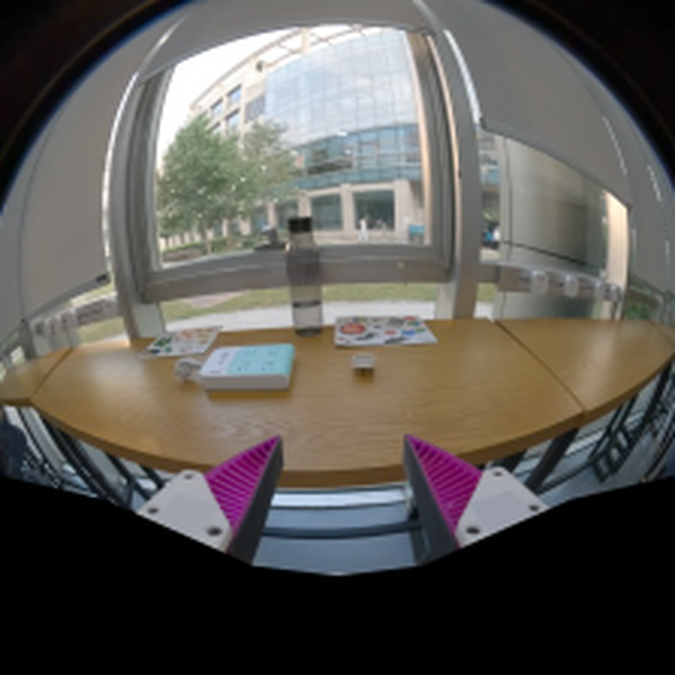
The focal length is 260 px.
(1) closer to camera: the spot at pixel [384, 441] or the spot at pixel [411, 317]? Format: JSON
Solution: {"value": "spot at pixel [384, 441]"}
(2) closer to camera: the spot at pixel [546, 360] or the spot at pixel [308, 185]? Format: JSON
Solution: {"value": "spot at pixel [546, 360]"}
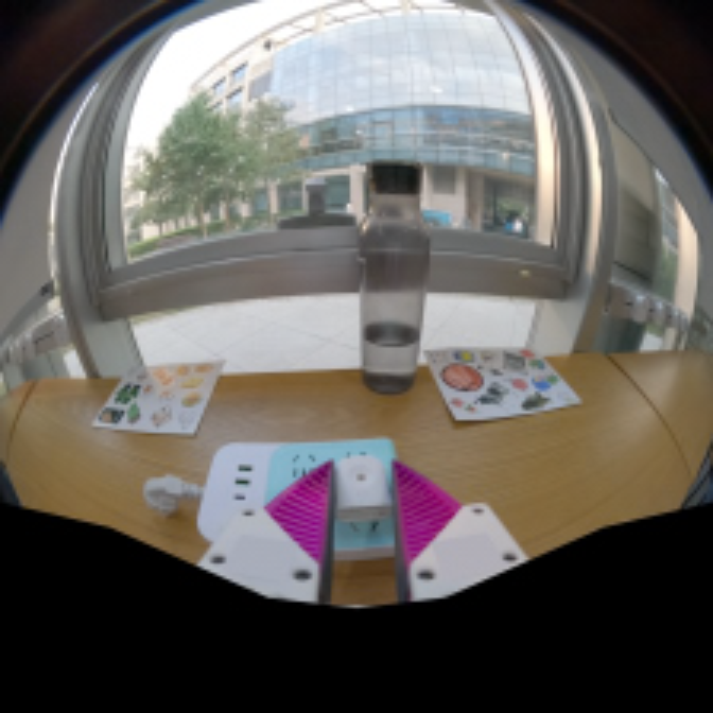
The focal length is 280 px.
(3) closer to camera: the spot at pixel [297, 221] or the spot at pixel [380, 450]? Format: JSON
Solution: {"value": "spot at pixel [380, 450]"}
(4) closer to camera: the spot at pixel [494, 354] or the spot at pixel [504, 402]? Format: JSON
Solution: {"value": "spot at pixel [504, 402]"}
